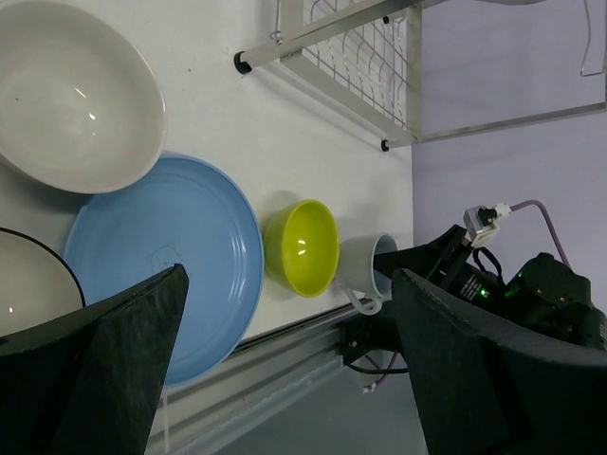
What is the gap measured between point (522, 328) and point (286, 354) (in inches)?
16.52

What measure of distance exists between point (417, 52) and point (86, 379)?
2.490ft

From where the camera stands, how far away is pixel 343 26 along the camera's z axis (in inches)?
13.47

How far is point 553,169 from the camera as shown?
733 mm

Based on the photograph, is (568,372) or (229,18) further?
(229,18)

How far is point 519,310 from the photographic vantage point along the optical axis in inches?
16.22

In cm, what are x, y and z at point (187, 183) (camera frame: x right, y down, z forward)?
(-10.8, -4.4, 34.9)

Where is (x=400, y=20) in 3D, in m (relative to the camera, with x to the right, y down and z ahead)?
(0.199, -0.423, 0.742)

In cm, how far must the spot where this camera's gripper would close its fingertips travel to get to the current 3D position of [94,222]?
20.0

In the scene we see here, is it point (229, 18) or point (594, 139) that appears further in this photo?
point (594, 139)

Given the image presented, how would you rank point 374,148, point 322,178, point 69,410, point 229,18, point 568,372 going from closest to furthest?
point 568,372 → point 69,410 → point 229,18 → point 322,178 → point 374,148

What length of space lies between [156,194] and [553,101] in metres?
0.779

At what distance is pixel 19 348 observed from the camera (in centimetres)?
7.0

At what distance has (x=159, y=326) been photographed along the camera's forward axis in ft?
0.405

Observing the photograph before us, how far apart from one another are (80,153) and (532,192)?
0.798 meters

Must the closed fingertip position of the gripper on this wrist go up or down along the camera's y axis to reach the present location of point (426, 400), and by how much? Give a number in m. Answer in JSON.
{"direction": "down", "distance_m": 0.033}

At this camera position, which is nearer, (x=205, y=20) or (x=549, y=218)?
(x=205, y=20)

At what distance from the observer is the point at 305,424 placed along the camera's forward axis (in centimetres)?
50.6

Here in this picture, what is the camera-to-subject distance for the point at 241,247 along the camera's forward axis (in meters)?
0.398

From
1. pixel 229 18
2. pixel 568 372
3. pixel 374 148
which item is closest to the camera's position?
pixel 568 372

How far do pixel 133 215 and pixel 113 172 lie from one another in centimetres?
5.8

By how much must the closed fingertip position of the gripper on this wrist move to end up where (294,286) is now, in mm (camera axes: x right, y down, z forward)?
(-2, 43, 252)

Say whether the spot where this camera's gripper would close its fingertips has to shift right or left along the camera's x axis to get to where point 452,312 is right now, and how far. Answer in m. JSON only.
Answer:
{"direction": "right", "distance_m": 0.045}

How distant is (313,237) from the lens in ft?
1.552

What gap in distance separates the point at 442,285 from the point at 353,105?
0.890 feet

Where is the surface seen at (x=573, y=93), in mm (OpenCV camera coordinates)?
(525, -265, 710)

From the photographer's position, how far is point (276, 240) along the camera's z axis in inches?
15.58
